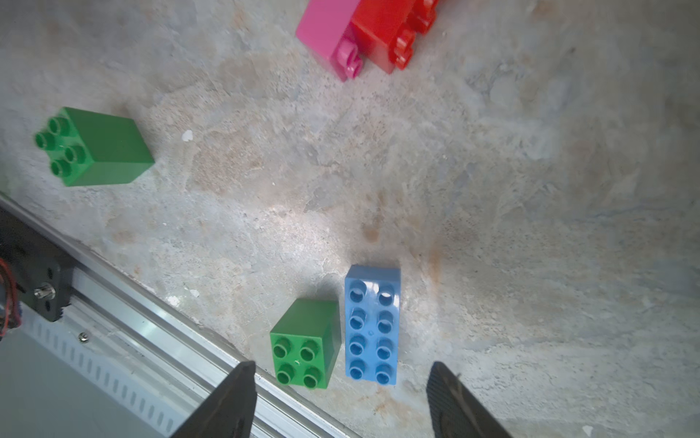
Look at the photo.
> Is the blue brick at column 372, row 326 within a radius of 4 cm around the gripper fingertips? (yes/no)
no
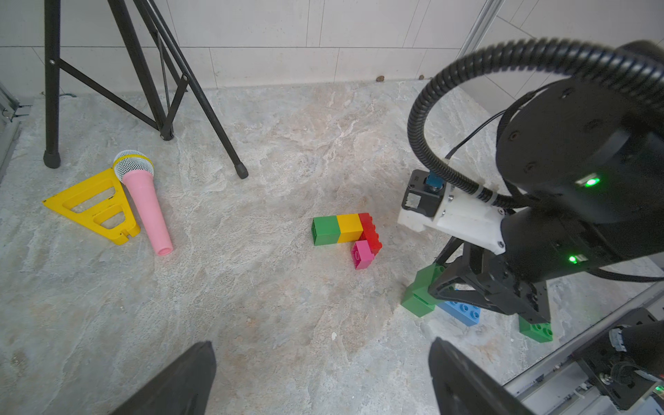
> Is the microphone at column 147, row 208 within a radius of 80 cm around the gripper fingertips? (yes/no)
yes
